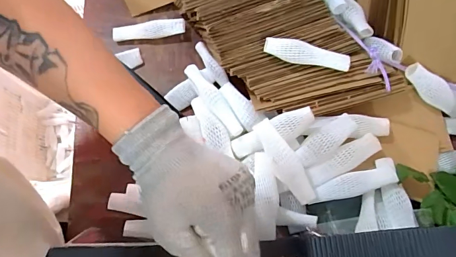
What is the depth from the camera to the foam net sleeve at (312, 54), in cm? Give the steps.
Edges: (263, 46), (350, 60)
True size across the line of sight ≈ 9.3 cm
Size in the image = sqrt((350 - 263)^2 + (60 - 46)^2) = 88 px
Focal length ≈ 370 px
Depth = focal length * true size / size in the image = 370 * 9.3 / 88 = 39.1 cm
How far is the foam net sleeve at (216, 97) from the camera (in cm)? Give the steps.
Edges: (187, 66), (241, 133)
True size across the line of sight ≈ 9.4 cm
Size in the image = sqrt((241 - 187)^2 + (133 - 66)^2) = 86 px
Depth = focal length * true size / size in the image = 370 * 9.4 / 86 = 40.4 cm
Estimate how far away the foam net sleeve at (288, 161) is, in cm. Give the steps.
Edges: (262, 120), (306, 203)
True size across the line of sight ≈ 9.3 cm
Size in the image = sqrt((306 - 262)^2 + (203 - 120)^2) = 94 px
Depth = focal length * true size / size in the image = 370 * 9.3 / 94 = 36.6 cm
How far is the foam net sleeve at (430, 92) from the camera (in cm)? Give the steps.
Edges: (404, 71), (455, 104)
True size across the line of sight ≈ 6.8 cm
Size in the image = sqrt((455 - 404)^2 + (104 - 71)^2) = 61 px
Depth = focal length * true size / size in the image = 370 * 6.8 / 61 = 41.2 cm
